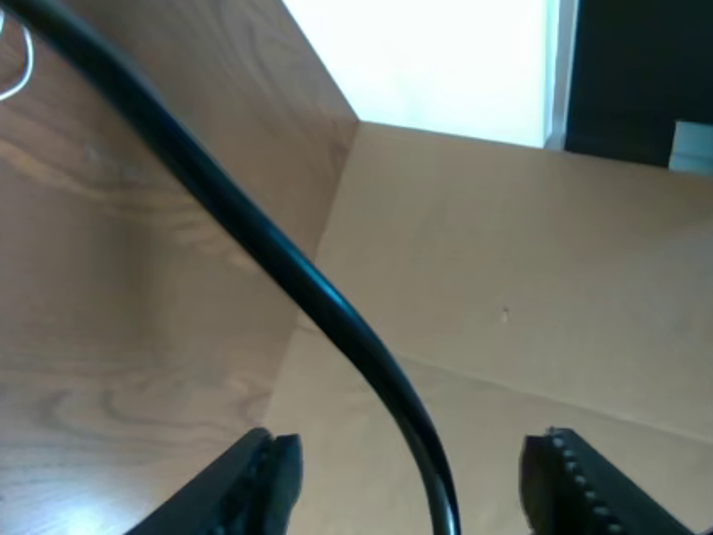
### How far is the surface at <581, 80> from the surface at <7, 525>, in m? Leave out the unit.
0.891

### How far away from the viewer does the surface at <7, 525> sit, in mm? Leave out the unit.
557

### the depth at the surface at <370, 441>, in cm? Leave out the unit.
92.6

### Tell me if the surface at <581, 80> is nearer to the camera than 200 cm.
Yes.

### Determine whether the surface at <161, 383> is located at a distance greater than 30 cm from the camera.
Yes.

